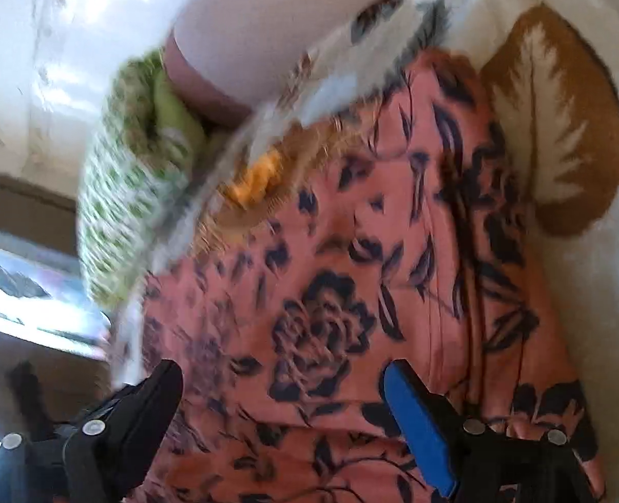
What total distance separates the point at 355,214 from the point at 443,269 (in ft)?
0.238

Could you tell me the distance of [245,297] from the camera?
238mm

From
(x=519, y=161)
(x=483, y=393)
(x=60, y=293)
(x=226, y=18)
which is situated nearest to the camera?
(x=483, y=393)

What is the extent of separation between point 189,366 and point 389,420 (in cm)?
21.8

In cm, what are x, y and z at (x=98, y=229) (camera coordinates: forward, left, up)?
(51.4, 40.7, 5.0)

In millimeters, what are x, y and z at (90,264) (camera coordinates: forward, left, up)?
(567, 474, -20)

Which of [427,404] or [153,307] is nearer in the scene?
[427,404]

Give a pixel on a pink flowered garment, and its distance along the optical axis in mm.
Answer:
[326,325], 170 mm

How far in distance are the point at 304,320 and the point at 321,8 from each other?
0.367m

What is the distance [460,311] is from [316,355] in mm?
85

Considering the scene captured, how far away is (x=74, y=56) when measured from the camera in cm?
56.2

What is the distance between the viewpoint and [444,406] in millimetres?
80

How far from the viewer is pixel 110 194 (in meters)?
0.462

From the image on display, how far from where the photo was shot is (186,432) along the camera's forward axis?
0.841 ft

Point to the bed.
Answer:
[608,325]

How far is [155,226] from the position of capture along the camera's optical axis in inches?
19.97

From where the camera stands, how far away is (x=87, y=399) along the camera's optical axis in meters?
0.836

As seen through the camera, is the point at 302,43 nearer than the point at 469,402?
No

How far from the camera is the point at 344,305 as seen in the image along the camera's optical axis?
166 mm
